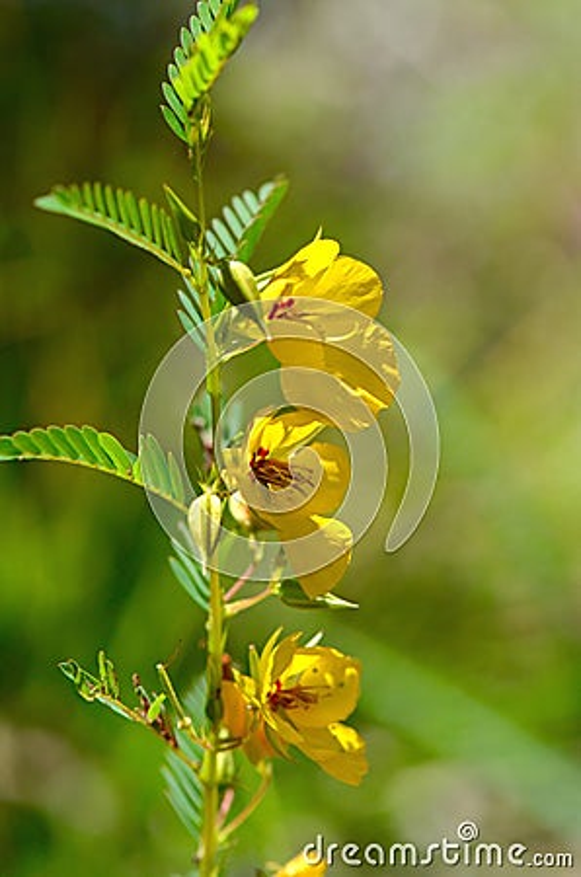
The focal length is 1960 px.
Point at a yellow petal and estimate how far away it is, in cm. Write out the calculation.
Location: (322, 685)
Edges: (320, 646), (324, 725)
Span in pixels = sqrt((324 - 320)**2 + (725 - 646)**2) = 79 px
Physical span ~ 1.5 cm
Depth = focal length * physical span / span in pixels = 1960 * 1.5 / 79 = 37.2 cm
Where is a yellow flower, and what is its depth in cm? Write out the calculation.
Location: (332, 334)
Edges: (303, 248), (363, 425)
Span in pixels = sqrt((363 - 303)**2 + (425 - 248)**2) = 187 px
Physical span ~ 3.5 cm
Depth = focal length * physical span / span in pixels = 1960 * 3.5 / 187 = 36.7 cm
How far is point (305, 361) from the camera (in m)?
0.361
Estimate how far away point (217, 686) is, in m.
0.365
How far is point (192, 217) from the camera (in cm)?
35.6
